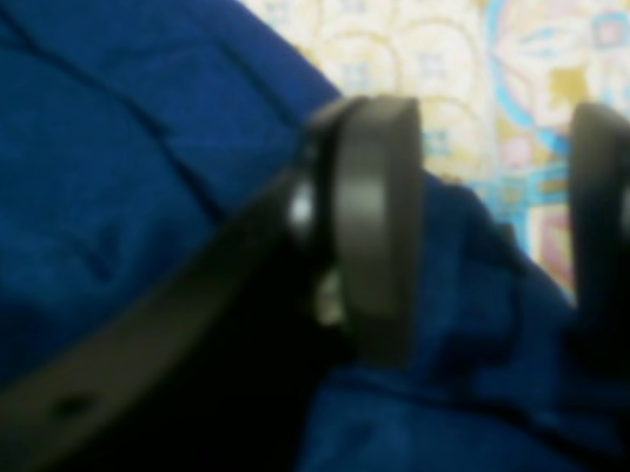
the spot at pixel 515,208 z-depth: 0.213 m.
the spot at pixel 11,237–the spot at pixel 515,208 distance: 0.166 m.
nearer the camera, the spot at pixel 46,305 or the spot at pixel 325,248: The spot at pixel 325,248.
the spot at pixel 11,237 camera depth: 0.242 m.
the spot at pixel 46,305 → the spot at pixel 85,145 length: 0.053 m.
